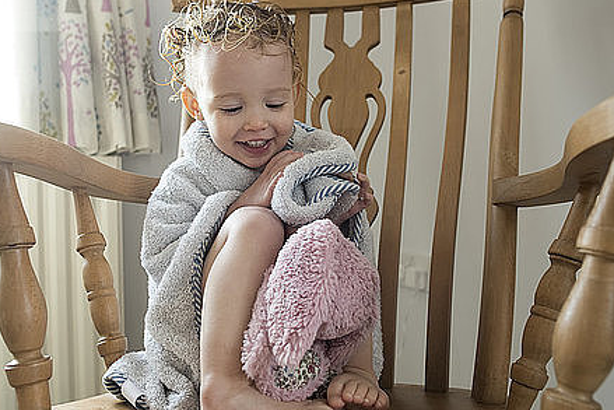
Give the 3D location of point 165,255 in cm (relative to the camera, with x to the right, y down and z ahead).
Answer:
(-16, 6, 94)

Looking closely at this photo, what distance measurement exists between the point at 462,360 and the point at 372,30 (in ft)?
1.99

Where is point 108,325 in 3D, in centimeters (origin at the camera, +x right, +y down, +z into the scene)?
(-24, 15, 98)

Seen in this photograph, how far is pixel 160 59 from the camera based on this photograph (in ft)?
5.86

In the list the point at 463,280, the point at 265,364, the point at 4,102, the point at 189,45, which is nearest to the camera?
the point at 265,364

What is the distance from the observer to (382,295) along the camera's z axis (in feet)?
3.66

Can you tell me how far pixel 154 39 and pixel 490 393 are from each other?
1147 mm

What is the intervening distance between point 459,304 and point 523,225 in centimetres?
22

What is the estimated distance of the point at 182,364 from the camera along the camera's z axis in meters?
0.90

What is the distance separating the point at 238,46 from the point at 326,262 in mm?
291

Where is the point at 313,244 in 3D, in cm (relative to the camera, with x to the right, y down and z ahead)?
(1, 4, 80)

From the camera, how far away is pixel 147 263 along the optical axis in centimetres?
95

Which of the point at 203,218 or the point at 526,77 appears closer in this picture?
the point at 203,218

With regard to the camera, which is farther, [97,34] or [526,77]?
[97,34]

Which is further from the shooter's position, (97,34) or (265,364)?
(97,34)

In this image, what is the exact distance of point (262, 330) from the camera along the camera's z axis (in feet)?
2.57

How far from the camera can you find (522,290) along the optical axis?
1292mm

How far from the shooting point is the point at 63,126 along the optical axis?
162 cm

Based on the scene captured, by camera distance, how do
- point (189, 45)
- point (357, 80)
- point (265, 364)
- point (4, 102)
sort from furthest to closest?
point (4, 102) > point (357, 80) > point (189, 45) > point (265, 364)

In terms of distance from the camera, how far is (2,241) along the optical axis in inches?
31.3

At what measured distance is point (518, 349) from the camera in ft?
4.35

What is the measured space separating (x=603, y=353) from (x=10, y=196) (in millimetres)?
560

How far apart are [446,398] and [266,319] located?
335 mm
